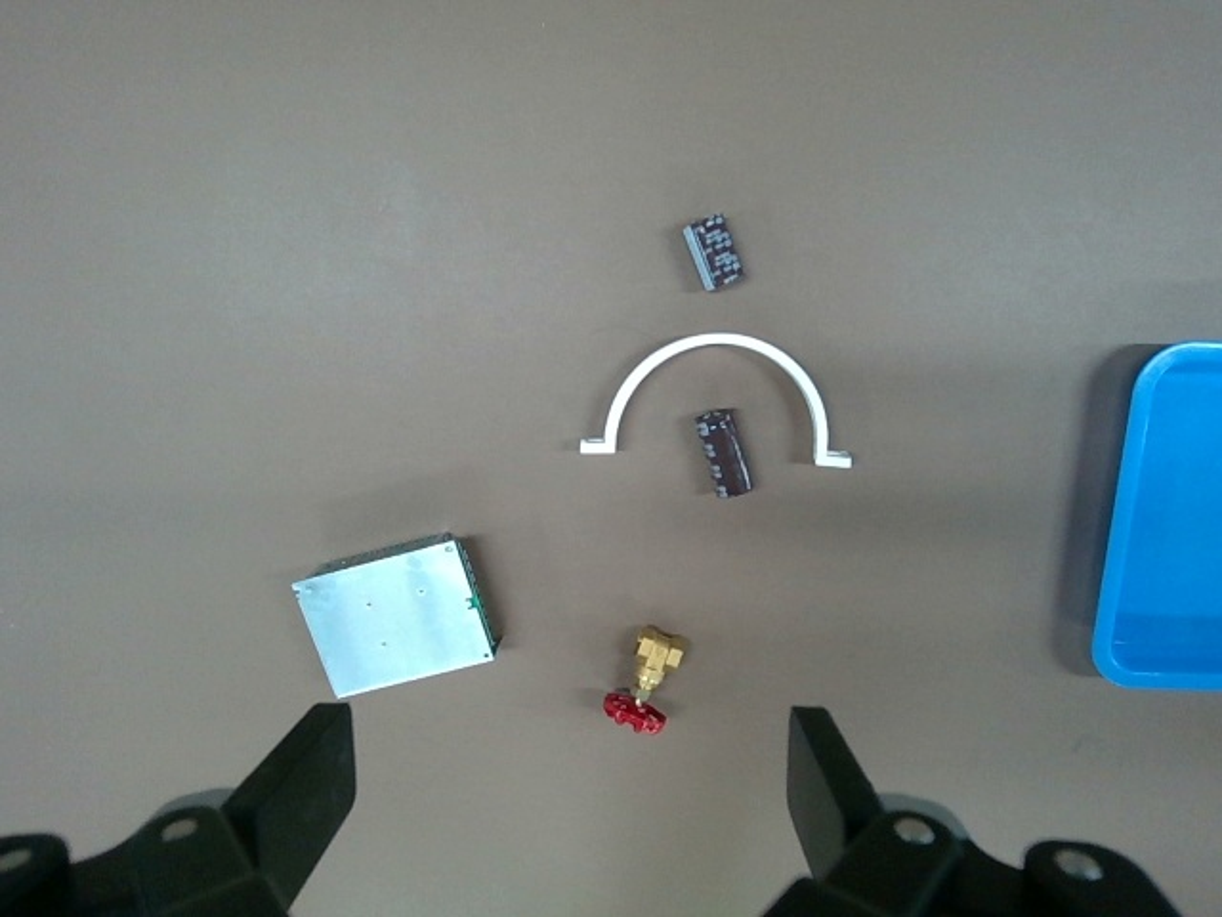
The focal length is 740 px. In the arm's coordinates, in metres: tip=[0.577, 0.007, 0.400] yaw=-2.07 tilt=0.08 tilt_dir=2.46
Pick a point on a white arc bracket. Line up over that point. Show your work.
White arc bracket: pixel (592, 447)
Where the gripper would land: (611, 460)
Gap right in the image ≈ -0.013 m
Gap up in the image ≈ 0.013 m
Image right, in the arm's axes = (cos(yaw), sin(yaw)) = (cos(-2.07), sin(-2.07)) = (-0.479, -0.878)
Image up, in the arm's axes = (-sin(yaw), cos(yaw)) = (0.878, -0.479)
Move = gap right × image right + gap up × image up = -0.013 × (-0.479, -0.878) + 0.013 × (0.878, -0.479) = (0.018, 0.005) m
New position = tip + move = (0.577, 0.007) + (0.018, 0.005) = (0.595, 0.012) m
Length of the move = √(0.018² + 0.005²) = 0.019 m
Lined up to begin with (within 0.02 m)? 0.019 < 0.02, so yes
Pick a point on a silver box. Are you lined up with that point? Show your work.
Silver box: pixel (392, 612)
Where the gripper would land: (611, 460)
Gap right in the image ≈ -0.166 m
Gap up in the image ≈ -0.107 m
Image right, in the arm's axes = (cos(yaw), sin(yaw)) = (cos(-2.07), sin(-2.07)) = (-0.479, -0.878)
Image up, in the arm's axes = (-sin(yaw), cos(yaw)) = (0.878, -0.479)
Move = gap right × image right + gap up × image up = -0.166 × (-0.479, -0.878) + (-0.107) × (0.878, -0.479) = (-0.014, 0.197) m
New position = tip + move = (0.577, 0.007) + (-0.014, 0.197) = (0.563, 0.204) m
Length of the move = √((-0.014)² + 0.197²) = 0.197 m
Lined up (within 0.02 m)? 0.197 ≥ 0.02, so no
